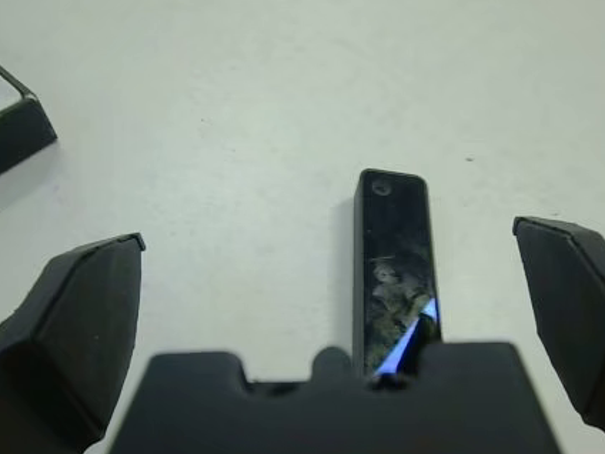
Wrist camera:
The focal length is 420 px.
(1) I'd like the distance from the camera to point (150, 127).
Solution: Estimated at 18.1 cm.
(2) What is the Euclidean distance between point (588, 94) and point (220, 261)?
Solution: Approximately 23.3 cm.
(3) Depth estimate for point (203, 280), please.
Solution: It's roughly 14.8 cm from the lens.
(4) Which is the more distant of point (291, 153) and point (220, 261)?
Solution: Point (291, 153) is deeper.
